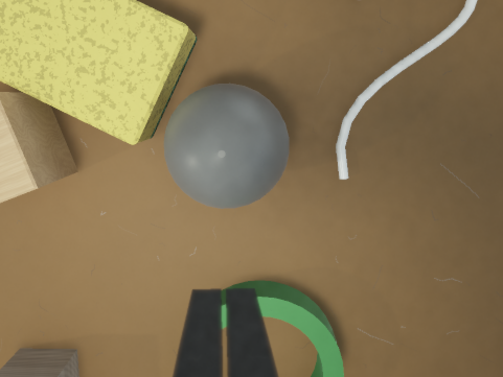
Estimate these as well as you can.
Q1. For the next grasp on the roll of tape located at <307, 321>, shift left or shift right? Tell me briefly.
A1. right

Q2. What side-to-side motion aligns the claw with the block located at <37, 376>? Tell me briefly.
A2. From here, 11.8 centimetres left.

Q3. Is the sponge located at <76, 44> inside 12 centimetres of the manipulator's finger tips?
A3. No.

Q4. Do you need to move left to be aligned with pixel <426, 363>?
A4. No.

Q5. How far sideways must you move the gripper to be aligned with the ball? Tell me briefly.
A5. 0.3 centimetres right to line up with the ball.

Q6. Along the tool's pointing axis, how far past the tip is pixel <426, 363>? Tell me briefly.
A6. Still 13.1 centimetres.

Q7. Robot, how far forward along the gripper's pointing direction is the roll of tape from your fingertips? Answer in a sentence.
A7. I'd say 12.4 centimetres.

